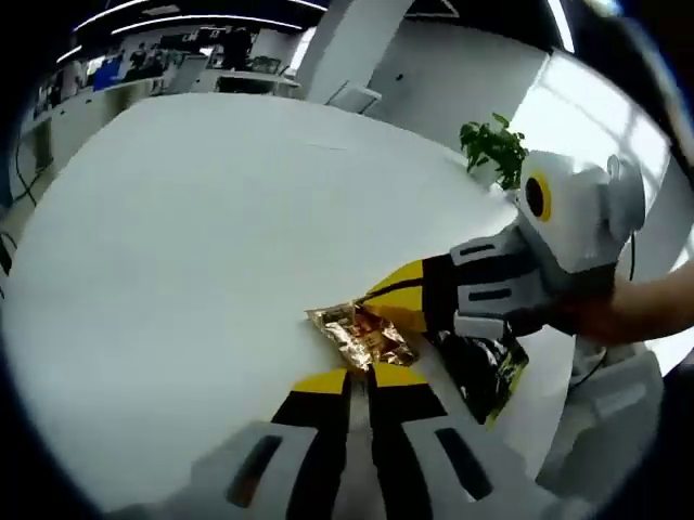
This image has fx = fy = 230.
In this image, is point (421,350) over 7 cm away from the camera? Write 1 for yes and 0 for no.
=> 1
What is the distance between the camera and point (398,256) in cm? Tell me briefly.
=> The z-distance from the camera to point (398,256) is 23.3 cm.
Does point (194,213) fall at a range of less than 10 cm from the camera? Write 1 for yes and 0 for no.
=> 0
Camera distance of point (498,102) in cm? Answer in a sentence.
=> The estimated depth of point (498,102) from the camera is 166.7 cm.
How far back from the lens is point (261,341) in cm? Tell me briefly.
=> Looking through the camera, point (261,341) is about 12.6 cm away.
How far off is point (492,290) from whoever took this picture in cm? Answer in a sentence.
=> The distance from the camera to point (492,290) comes out to 11.5 cm.
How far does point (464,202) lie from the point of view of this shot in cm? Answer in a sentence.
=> From where the picture was taken, point (464,202) is about 48.9 cm away.
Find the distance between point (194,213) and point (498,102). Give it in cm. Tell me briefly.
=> The distance of point (194,213) from point (498,102) is about 282.7 cm.
